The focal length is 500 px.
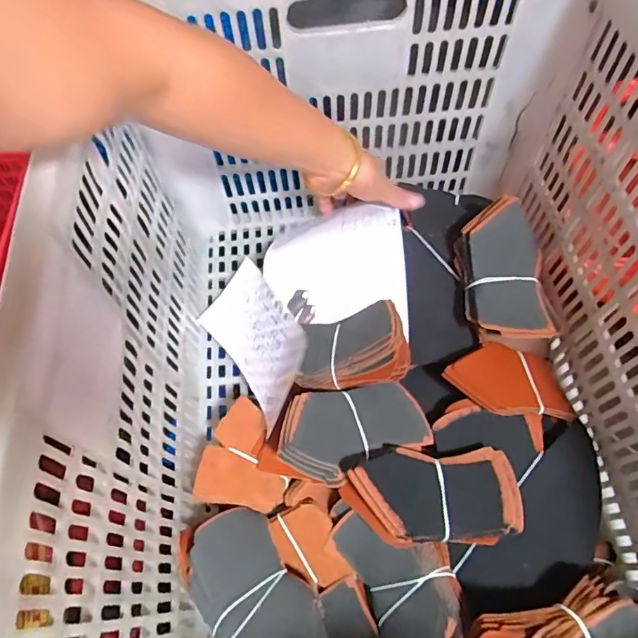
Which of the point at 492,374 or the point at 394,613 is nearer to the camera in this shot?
the point at 394,613

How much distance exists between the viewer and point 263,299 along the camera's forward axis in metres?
0.530

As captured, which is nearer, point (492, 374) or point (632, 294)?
point (632, 294)

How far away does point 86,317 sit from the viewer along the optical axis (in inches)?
12.73

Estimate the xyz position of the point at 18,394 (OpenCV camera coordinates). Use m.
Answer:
(-0.146, 0.037, 0.246)

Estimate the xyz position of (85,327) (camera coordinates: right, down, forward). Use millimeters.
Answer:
(-148, 6, 320)

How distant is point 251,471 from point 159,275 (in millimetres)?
204

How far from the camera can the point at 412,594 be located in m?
0.405

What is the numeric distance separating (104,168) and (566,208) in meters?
0.426

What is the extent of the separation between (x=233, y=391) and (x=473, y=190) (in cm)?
37.9

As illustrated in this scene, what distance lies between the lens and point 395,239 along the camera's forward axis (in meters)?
0.534

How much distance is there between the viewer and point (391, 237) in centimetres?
53.5

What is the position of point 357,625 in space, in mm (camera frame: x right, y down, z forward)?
(33, 262, 432)

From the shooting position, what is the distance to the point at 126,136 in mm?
430

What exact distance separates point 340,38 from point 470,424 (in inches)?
14.70

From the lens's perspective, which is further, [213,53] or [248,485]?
[248,485]

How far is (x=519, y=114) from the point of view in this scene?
53.2 centimetres

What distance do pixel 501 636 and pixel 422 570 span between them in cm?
6.9

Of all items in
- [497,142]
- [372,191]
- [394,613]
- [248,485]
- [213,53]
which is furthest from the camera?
[497,142]

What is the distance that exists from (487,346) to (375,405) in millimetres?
129

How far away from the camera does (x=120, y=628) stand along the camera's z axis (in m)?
0.319

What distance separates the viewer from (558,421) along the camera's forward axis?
0.491 m

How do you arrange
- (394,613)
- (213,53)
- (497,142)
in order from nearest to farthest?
(213,53) < (394,613) < (497,142)
